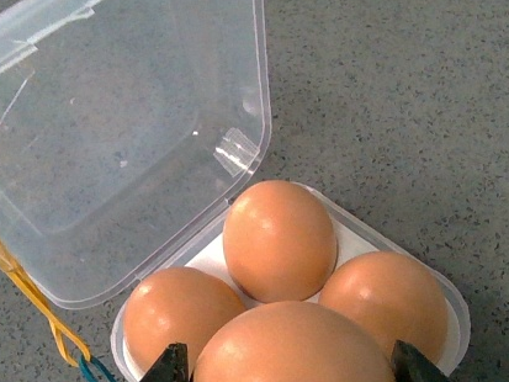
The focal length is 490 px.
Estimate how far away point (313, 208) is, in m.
0.178
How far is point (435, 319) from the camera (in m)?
0.148
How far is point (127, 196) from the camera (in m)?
0.249
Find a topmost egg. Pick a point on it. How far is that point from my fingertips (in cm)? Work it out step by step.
Where the fingertips would meet: at (277, 361), depth ≈ 10.0 cm
Topmost egg: at (280, 238), depth ≈ 17.0 cm
Forward = object depth - fingertip depth = 17.0 - 10.0 = 7.0 cm
Right of the fingertips ≈ 0.7 cm
Down from the fingertips ≈ -2.7 cm
Distance = √(forward² + right² + down²) = √(7.0² + 0.7² + (-2.7)²) = 7.5 cm
